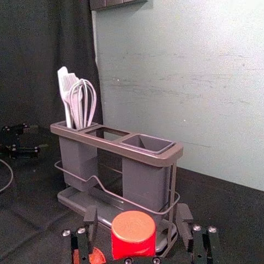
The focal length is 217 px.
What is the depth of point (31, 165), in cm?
58.3
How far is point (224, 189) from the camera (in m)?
0.47
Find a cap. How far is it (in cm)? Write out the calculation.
Pixel: (133, 231)
Endpoints: (111, 235), (155, 233)
Apparent span = sqrt((155 - 111)^2 + (235 - 233)^2) = 44 px
Actual span: about 2.8 cm
Distance from the camera = focal length * actual span / apparent span = 217 * 2.8 / 44 = 13.8 cm
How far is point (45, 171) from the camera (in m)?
0.55
